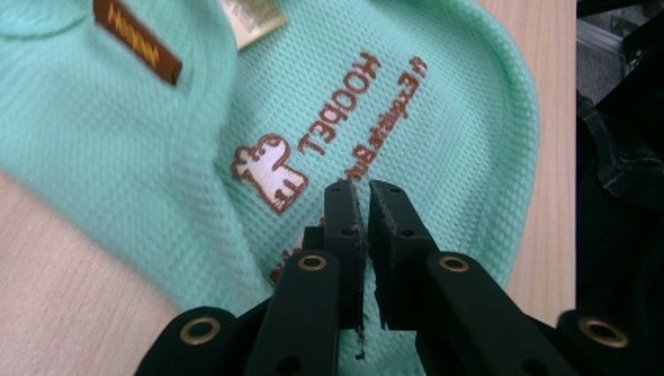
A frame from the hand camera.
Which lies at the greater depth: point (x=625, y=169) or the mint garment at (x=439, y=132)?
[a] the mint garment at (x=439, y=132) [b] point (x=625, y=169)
[b] point (x=625, y=169)
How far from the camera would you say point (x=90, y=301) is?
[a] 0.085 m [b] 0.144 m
[a] 0.085 m
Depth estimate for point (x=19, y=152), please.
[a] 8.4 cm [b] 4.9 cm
[a] 8.4 cm
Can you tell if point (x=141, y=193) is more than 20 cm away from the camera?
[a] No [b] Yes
[a] No
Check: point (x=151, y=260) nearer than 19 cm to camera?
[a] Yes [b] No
[a] Yes
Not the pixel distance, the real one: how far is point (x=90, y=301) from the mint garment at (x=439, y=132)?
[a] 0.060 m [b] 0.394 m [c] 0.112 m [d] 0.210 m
[c] 0.112 m
